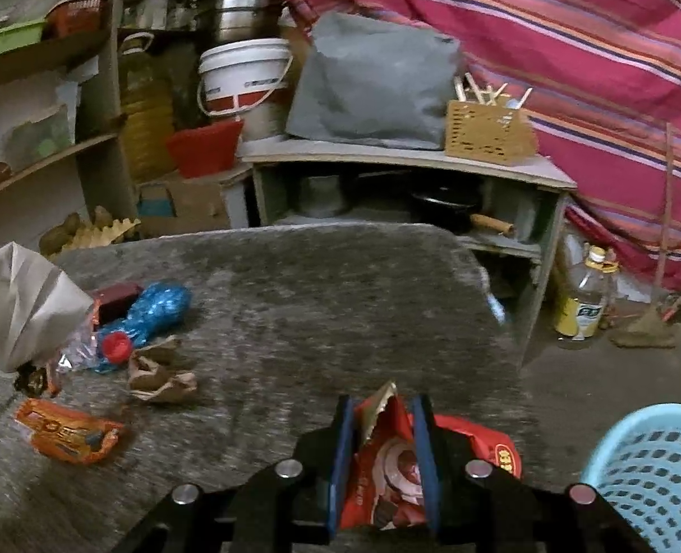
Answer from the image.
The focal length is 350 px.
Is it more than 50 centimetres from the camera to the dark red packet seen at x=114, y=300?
No
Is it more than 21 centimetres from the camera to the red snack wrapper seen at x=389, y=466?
No
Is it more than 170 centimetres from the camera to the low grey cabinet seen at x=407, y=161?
No
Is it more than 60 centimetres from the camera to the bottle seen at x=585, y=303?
Yes
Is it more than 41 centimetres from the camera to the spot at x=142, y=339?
No
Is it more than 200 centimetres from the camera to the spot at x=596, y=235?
No
